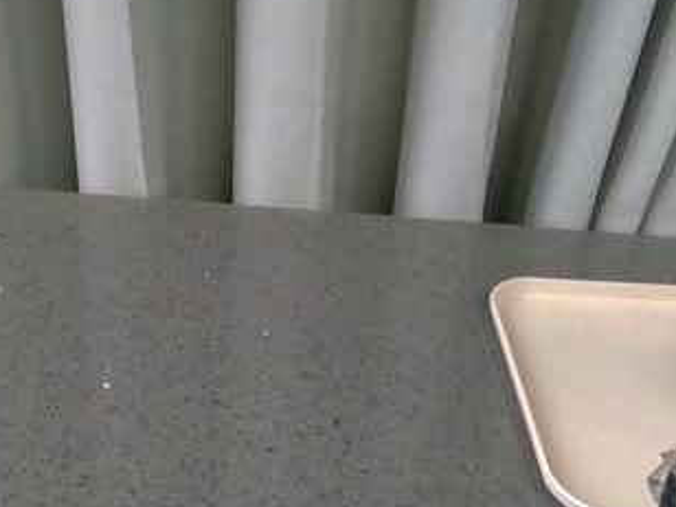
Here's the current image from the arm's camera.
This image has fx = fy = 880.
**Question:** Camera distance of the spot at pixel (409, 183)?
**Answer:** Around 72.4cm

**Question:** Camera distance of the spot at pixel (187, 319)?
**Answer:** Around 55.3cm

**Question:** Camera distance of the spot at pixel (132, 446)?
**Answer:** Around 44.2cm

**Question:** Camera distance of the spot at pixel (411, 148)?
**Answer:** Around 70.9cm

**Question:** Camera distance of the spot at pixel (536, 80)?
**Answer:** Around 69.7cm

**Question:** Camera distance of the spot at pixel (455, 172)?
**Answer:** Around 70.3cm

